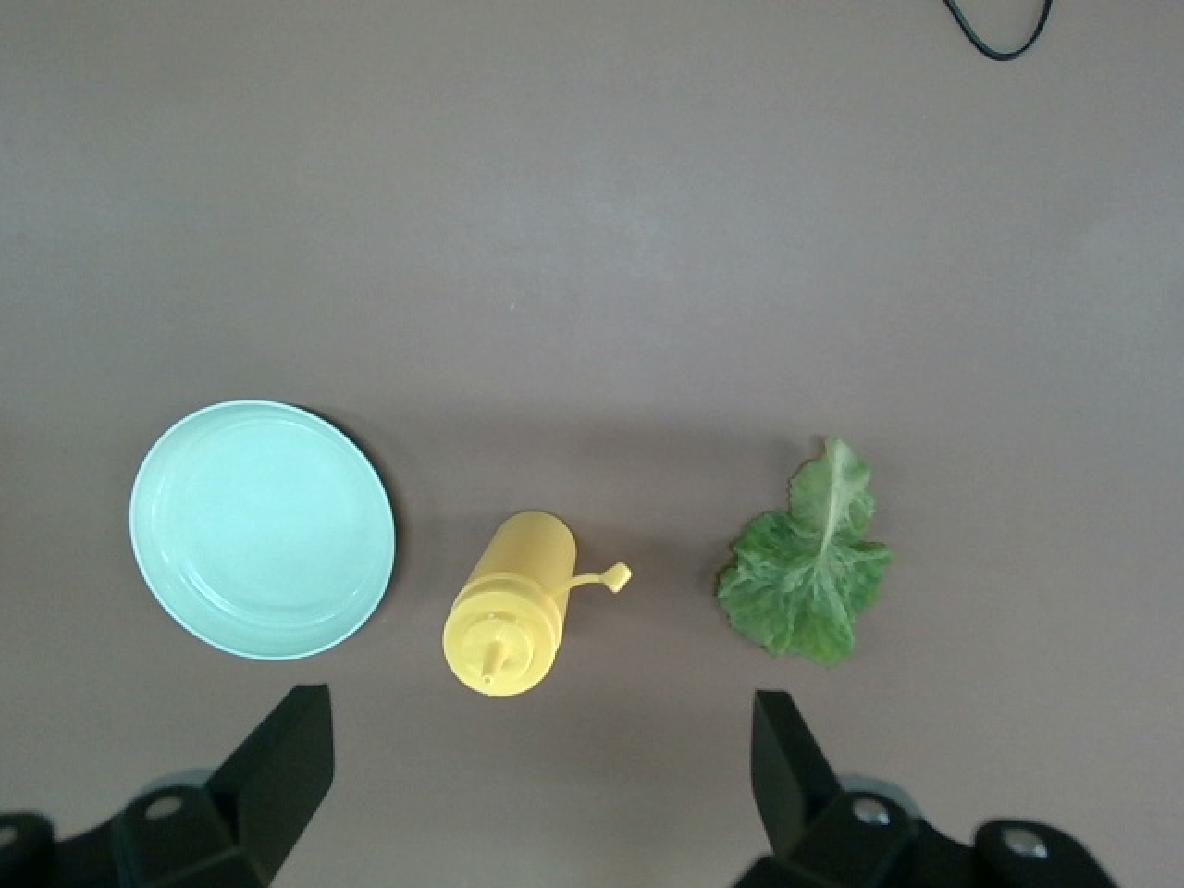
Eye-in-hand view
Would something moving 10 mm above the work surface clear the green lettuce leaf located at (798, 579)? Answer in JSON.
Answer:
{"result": false}
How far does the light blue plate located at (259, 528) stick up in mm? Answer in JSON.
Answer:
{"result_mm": 21}
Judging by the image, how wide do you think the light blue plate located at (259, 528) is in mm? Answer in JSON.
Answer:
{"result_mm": 197}
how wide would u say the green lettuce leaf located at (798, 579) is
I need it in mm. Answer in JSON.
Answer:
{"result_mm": 106}
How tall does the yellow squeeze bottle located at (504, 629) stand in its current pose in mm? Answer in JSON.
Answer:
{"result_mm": 190}
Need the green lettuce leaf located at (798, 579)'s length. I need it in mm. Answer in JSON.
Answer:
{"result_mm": 158}
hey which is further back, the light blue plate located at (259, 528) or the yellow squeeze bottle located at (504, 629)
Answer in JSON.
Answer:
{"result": "light blue plate"}
